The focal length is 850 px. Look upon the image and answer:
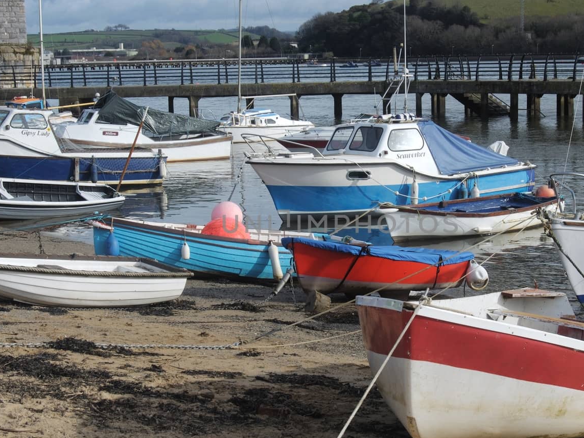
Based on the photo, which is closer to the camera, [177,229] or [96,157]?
[177,229]

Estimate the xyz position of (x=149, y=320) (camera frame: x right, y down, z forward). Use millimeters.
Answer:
(-1682, 1196, 10119)

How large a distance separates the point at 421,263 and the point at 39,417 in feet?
20.5

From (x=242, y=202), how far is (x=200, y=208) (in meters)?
1.17

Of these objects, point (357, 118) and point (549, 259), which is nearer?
point (549, 259)

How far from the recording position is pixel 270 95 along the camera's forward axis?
125ft

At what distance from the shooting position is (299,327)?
1013 cm

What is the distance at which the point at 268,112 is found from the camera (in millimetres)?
34586

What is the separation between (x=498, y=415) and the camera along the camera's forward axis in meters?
5.84

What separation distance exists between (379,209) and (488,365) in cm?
1006

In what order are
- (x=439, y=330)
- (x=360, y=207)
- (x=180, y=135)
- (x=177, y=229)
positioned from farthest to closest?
(x=180, y=135)
(x=360, y=207)
(x=177, y=229)
(x=439, y=330)

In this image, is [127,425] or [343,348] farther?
[343,348]

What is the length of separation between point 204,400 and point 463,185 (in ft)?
39.3

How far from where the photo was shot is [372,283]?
37.3 ft

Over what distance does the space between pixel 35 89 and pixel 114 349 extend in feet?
114

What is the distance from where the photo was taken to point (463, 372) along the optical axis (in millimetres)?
5696

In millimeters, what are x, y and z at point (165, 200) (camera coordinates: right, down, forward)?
(-3388, -493, 22924)

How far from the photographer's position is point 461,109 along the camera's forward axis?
53.3 meters

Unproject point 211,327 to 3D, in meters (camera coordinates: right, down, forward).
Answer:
(-0.93, 1.25, 9.84)

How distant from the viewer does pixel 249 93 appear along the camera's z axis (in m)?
40.1

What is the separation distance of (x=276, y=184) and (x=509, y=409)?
12412mm

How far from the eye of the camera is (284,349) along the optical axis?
8818 millimetres

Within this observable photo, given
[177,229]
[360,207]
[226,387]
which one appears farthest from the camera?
[360,207]
